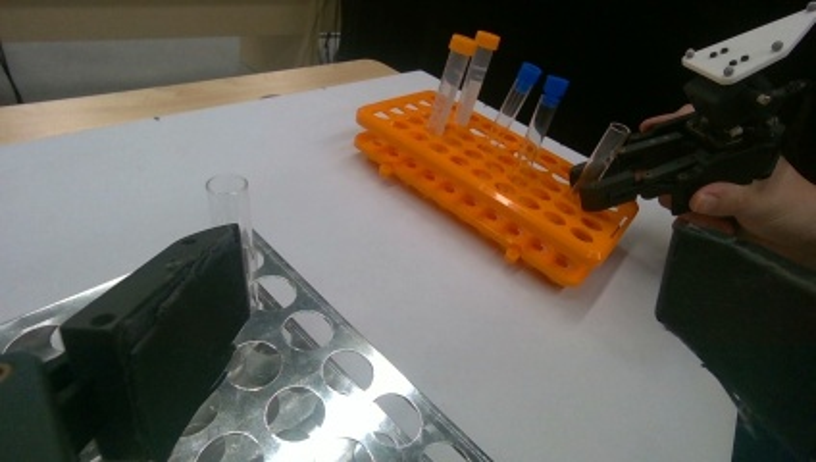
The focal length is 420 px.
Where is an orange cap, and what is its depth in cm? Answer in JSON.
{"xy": [462, 45], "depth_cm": 33.4}
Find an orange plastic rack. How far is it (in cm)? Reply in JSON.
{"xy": [510, 197], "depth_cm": 32.2}
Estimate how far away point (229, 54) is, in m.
2.13
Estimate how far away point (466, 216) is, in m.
0.34
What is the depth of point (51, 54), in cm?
167.4
